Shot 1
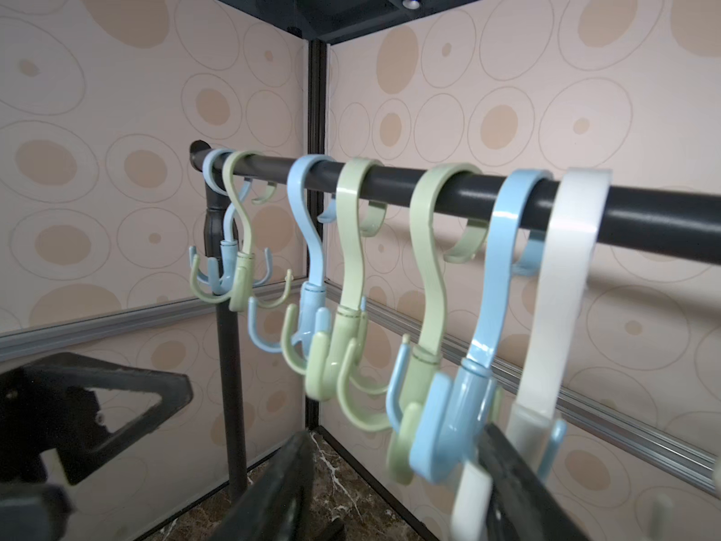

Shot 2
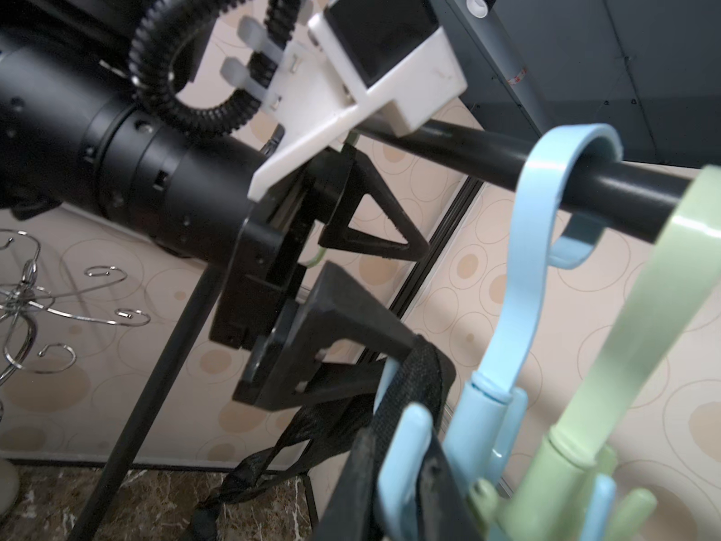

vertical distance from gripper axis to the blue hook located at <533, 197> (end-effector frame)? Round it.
up: 3 inches

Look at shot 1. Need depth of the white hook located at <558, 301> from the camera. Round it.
approx. 4 inches

